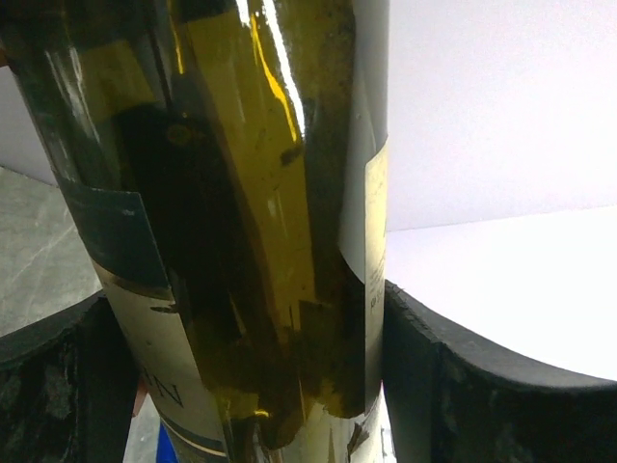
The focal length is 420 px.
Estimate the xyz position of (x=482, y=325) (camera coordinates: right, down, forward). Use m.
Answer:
(0.293, 0.159, 0.721)

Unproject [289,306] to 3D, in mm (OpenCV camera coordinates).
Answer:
(-4, 15, 83)

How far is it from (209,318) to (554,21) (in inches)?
11.50

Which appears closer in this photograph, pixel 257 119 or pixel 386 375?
pixel 257 119

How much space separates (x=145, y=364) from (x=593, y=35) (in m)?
0.335

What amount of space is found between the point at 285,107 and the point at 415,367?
0.220 ft

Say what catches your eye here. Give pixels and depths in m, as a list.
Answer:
- bottle [241,213]: 0.071 m

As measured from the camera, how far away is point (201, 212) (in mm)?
70

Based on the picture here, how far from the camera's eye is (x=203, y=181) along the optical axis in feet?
0.222

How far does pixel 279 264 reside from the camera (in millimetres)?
78

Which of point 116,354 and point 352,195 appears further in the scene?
point 116,354

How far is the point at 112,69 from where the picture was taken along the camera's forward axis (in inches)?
2.34

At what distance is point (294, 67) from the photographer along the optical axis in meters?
0.064

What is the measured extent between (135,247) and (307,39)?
0.152ft

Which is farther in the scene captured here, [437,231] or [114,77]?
[437,231]

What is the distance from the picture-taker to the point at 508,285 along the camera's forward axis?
2.377 feet

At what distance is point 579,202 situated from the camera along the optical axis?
0.695 metres

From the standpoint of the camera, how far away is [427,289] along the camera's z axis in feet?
2.461
